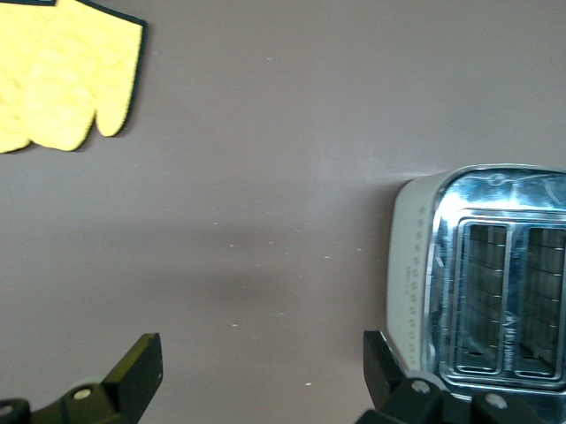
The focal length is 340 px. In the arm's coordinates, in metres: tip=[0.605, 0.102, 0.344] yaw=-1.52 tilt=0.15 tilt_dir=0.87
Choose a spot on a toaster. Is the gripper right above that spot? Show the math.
Toaster: at (476, 311)
Going straight down, the gripper lands at: (300, 249)
Gap right in the picture ≈ 0.189 m
Gap up in the picture ≈ -0.049 m
Picture right, in the arm's axes = (cos(yaw), sin(yaw)) = (cos(-1.52), sin(-1.52)) = (0.051, -0.999)
Picture up, in the arm's axes = (-sin(yaw), cos(yaw)) = (0.999, 0.051)
Move = gap right × picture right + gap up × picture up = 0.189 × (0.051, -0.999) + (-0.049) × (0.999, 0.051) = (-0.039, -0.191) m
Goal = tip + move = (0.605, 0.102) + (-0.039, -0.191) = (0.566, -0.089) m
Length of the move = √((-0.039)² + (-0.191)²) = 0.195 m
Lined up (within 0.02 m)? 0.195 ≥ 0.02, so no
